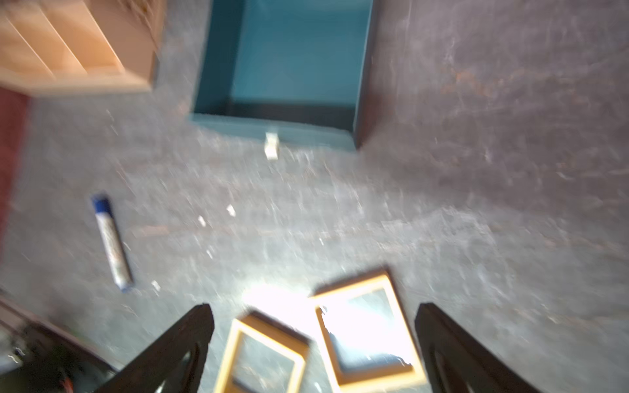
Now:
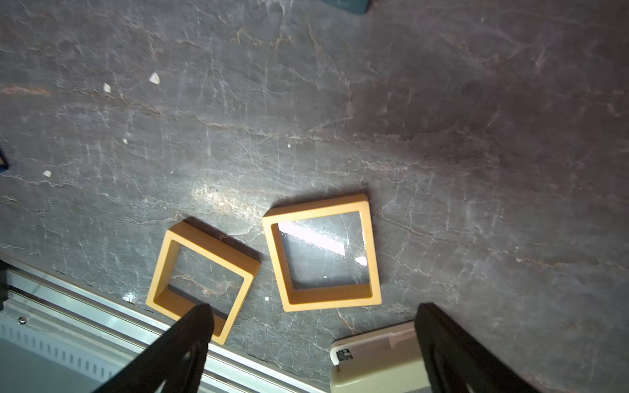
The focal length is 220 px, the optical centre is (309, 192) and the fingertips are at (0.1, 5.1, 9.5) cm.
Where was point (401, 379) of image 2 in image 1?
out of view
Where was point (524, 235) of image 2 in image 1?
[545, 292]
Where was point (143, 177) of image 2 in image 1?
[218, 278]
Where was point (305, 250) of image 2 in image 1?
[346, 330]
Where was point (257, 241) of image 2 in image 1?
[305, 325]
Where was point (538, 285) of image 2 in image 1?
[590, 347]
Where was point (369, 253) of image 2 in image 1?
[401, 326]
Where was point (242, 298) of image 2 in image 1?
[295, 386]
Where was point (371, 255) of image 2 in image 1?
[403, 329]
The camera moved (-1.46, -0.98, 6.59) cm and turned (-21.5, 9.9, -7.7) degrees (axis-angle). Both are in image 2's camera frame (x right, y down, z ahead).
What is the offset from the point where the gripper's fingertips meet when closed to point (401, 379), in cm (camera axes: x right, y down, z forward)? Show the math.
In image 1: out of view, so can't triangulate
Depth by eye ~ 18.4 cm
Right of the camera ~ 7.7 cm
Down from the camera ~ 14.6 cm
Offset = (right, down, depth) - fingertips = (7.7, 14.6, 18.4) - (0.1, 5.1, 9.5) = (7.6, 9.5, 8.9) cm
Between the fingers? no
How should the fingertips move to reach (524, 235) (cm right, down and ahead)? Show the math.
In image 1: (545, 292)
Lens distortion: small
With the camera's turn undone = (545, 292) rotated by (21.5, -9.9, 7.7) degrees = (452, 218)
Shift in x = 452 - 524 = -72 px
Pixels from centre = 452 - 309 = 143 px
Depth = (focal length * move right - pixels from centre * move ahead) / shift = (220 * (-1.46) - 143 * 6.59) / (-72) = (-321.2 - 942.37) / (-72) = -1263.57 / (-72) = 17.5 cm
Right of the camera ~ 17.2 cm
Down from the camera ~ 3.3 cm
Offset = (right, down, depth) - fingertips = (17.2, 3.3, 17.5) - (0.1, 5.1, 9.5) = (17.1, -1.8, 8.0) cm
Between the fingers? no
